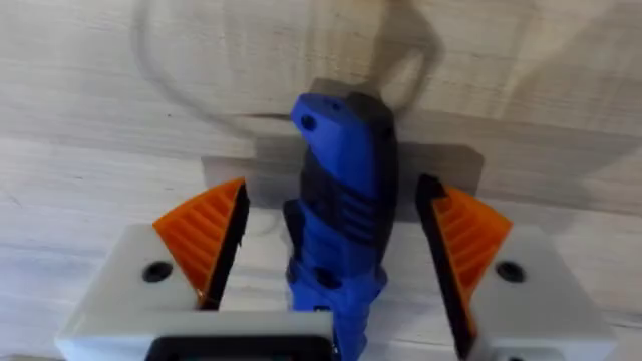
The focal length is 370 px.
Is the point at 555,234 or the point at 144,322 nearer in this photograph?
the point at 144,322

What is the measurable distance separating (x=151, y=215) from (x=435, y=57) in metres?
0.18

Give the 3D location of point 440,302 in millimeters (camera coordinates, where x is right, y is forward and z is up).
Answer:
(79, 250, -87)

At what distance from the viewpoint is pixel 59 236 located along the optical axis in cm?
24.1

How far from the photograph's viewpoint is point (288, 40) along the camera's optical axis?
163 mm

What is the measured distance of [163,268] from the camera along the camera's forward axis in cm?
14.6

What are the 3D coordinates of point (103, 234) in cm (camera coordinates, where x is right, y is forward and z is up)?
(-14.3, 23.7, -3.8)

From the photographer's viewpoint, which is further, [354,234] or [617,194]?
[617,194]

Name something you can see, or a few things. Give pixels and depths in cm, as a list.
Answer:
- screwdriver (341, 226): 17.0 cm

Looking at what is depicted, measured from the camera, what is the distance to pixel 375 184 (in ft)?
0.52

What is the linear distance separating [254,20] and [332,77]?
0.138 ft

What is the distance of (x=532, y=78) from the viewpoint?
6.46 inches

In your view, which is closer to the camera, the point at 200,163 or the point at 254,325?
the point at 254,325

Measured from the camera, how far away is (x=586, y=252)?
21.7 cm

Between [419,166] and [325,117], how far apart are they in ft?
0.23

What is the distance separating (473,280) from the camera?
4.42 inches

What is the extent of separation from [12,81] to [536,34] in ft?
0.81

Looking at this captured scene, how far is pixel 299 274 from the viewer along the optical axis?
0.683ft
